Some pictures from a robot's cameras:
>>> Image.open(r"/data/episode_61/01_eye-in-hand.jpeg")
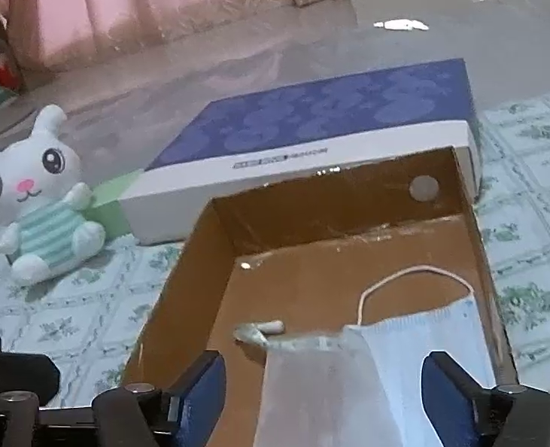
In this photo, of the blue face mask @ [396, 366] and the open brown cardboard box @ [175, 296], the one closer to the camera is the blue face mask.
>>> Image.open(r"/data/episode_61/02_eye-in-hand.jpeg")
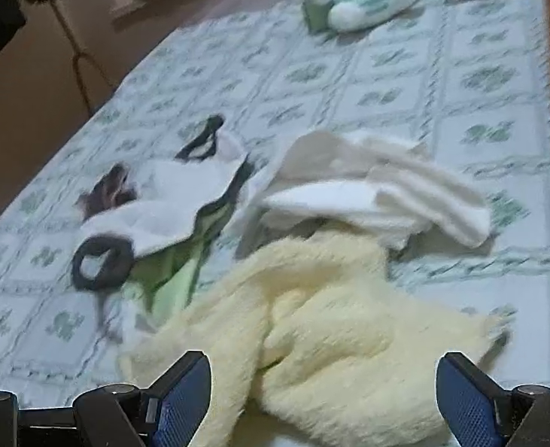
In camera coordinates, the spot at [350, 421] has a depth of 23.2cm.
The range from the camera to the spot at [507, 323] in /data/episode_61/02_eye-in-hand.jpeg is 25.8cm.
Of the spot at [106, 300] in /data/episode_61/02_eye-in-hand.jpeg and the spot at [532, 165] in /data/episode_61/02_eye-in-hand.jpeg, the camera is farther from the spot at [106, 300] in /data/episode_61/02_eye-in-hand.jpeg.
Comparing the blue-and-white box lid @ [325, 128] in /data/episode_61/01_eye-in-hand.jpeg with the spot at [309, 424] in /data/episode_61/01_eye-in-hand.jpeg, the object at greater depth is the blue-and-white box lid @ [325, 128] in /data/episode_61/01_eye-in-hand.jpeg.
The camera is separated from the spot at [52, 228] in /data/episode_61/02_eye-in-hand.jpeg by 55.3cm.
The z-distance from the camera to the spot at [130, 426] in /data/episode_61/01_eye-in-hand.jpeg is 8.9cm.
